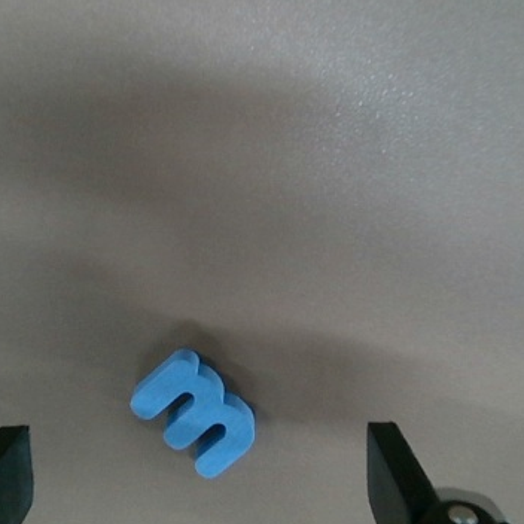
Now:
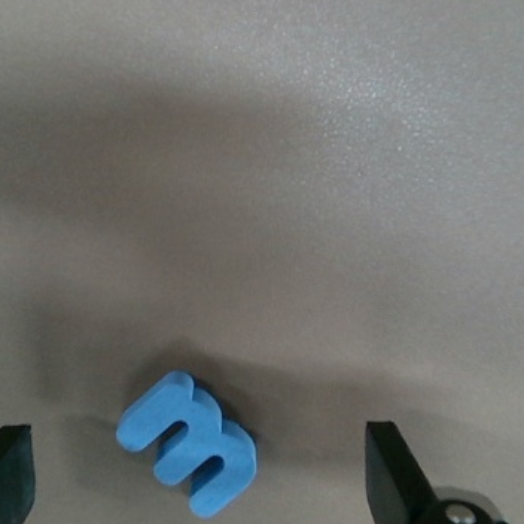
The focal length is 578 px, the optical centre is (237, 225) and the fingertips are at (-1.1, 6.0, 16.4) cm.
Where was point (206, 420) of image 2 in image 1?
[210, 392]
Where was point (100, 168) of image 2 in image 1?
[115, 154]
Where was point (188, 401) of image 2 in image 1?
[194, 375]
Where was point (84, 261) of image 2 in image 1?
[100, 242]
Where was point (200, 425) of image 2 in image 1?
[204, 396]
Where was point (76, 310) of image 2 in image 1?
[93, 288]
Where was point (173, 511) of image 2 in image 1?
[181, 471]
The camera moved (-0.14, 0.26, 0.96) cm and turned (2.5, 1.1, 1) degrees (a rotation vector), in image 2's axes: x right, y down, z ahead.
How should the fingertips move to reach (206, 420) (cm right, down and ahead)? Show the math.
In image 1: (210, 392)
Lens distortion: small
Corrected for the turn = (210, 392) rotated by (-2.5, -1.1, -1) degrees = (202, 420)
Parallax in x = 202 - 206 = -4 px, too small to triangulate
Estimated depth ≈ 15.0 cm
Right of the camera = (x - centre x) * depth / focal length = (206 - 237) * 15.0 / 578 = -0.8 cm
Down from the camera = (y - centre y) * depth / focal length = (420 - 225) * 15.0 / 578 = 5.1 cm
Offset = (right, down, depth) - fingertips = (-0.8, 5.1, 15.0) - (-1.1, 6.0, 16.4) = (0.3, -0.9, -1.4) cm
Would closing now pinch that exact spot? maybe
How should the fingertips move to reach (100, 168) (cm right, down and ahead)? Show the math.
In image 1: (115, 154)
Lens distortion: small
Corrected for the turn = (115, 154) rotated by (-2.5, -1.1, -1) degrees = (103, 181)
Parallax in y = 181 - 168 = 13 px
Pixels from centre = 181 - 225 = -44 px
Depth = (focal length * move down - pixels from centre * move ahead) / parallax = (578 * 0.26 - (-44) * 0.96) / 13 = (150.28 - (-42.24)) / 13 = 192.52 / 13 = 14.8 cm
Right of the camera = (x - centre x) * depth / focal length = (100 - 237) * 14.8 / 578 = -3.5 cm
Down from the camera = (y - centre y) * depth / focal length = (168 - 225) * 14.8 / 578 = -1.5 cm
Offset = (right, down, depth) - fingertips = (-3.5, -1.5, 14.8) - (-1.1, 6.0, 16.4) = (-2.4, -7.5, -1.6) cm
Would closing now pinch that exact spot? no
